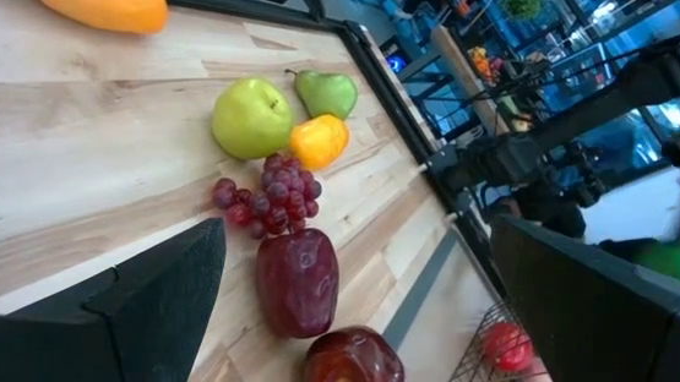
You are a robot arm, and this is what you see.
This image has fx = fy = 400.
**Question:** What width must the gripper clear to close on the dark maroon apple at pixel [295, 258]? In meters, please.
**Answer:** 0.064 meters wide.

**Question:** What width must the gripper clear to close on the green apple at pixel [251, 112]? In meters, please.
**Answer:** 0.074 meters wide.

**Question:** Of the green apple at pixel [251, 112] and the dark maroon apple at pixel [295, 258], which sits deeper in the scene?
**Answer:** That's the green apple.

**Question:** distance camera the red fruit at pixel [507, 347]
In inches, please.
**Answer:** 21.5 inches, roughly.

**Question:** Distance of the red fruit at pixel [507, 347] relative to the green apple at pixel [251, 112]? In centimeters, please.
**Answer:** Approximately 47.7 centimeters.

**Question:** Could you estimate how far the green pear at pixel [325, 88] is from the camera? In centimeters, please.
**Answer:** Roughly 51.7 centimeters from the viewpoint.

